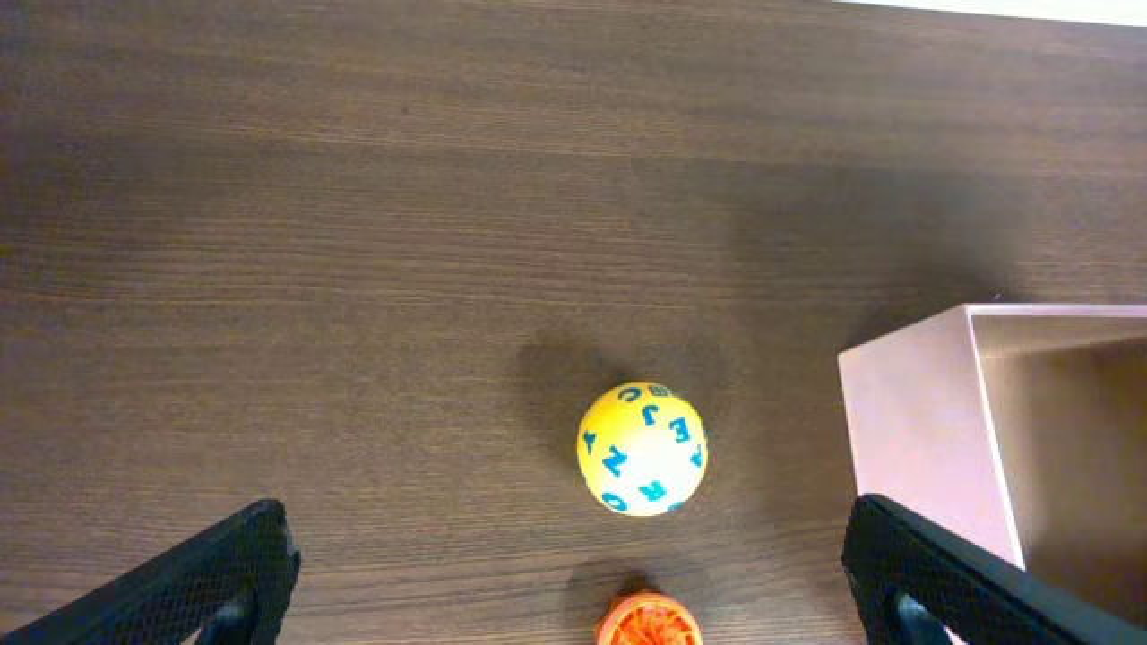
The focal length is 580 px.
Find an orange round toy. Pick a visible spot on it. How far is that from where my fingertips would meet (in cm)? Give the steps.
Where the fingertips would meet: pixel (571, 530), depth: about 9.5 cm
Orange round toy: pixel (647, 619), depth: about 28.8 cm
Ahead = object depth - fingertip depth = 28.8 - 9.5 = 19.3 cm
Right of the fingertips: about 3.6 cm
Down from the fingertips: about 11.3 cm
Distance = sqrt(ahead^2 + right^2 + down^2) = sqrt(19.3^2 + 3.6^2 + 11.3^2) = 22.7 cm
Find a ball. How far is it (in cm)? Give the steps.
Pixel: (642, 447)
Opposite edges: (642, 382), (642, 515)
Size in pixels = 515 - 382 = 133 px
Real size: about 6.3 cm
Distance = focal length * real size / size in pixels = 580 * 6.3 / 133 = 27.5 cm
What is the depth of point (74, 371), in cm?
30.7
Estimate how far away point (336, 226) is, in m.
0.349
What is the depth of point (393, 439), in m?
0.319
